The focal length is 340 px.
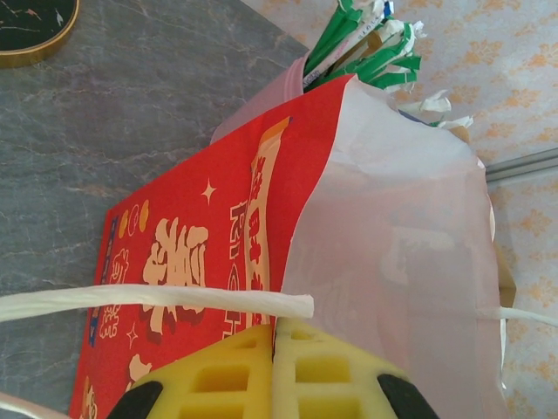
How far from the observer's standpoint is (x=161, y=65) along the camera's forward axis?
0.37 meters

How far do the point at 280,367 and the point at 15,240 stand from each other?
0.942ft

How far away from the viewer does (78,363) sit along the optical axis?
271mm

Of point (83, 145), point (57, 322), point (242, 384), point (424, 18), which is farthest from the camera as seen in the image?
point (424, 18)

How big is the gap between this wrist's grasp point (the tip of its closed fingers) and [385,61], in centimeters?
21.0

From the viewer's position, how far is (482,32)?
1.574ft

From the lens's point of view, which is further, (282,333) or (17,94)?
(17,94)

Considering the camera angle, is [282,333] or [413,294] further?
[413,294]

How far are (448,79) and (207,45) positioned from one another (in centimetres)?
40.5

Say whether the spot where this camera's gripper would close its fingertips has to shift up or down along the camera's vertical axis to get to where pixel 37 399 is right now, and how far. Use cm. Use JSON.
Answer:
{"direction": "down", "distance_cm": 10.8}

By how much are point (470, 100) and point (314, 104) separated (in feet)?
2.05

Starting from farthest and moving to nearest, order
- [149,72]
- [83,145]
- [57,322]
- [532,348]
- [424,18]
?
[532,348]
[424,18]
[149,72]
[83,145]
[57,322]

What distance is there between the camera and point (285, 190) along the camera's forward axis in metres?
0.10

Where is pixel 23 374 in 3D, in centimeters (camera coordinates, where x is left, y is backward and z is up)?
(18.8, -25.5, -12.3)

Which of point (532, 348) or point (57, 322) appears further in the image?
point (532, 348)

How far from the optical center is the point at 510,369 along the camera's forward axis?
66.4 cm

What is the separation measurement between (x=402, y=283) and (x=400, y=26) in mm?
163

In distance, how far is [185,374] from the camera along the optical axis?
0.06 m

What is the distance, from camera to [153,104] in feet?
1.17

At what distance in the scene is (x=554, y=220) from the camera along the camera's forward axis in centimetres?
68.1

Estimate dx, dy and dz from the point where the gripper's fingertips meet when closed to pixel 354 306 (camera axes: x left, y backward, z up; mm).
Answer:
(-45, -104, -21)

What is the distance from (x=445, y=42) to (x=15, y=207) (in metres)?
0.57

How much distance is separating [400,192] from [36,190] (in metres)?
0.28

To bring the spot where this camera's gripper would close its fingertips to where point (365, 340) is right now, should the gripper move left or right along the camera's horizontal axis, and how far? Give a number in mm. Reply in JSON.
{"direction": "right", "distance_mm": 50}

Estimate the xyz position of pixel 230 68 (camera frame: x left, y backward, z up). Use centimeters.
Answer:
(5.5, -42.5, 17.6)

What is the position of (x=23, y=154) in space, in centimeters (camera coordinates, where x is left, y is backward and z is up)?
(20.7, -28.0, 4.6)

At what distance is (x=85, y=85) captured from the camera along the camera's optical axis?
318mm
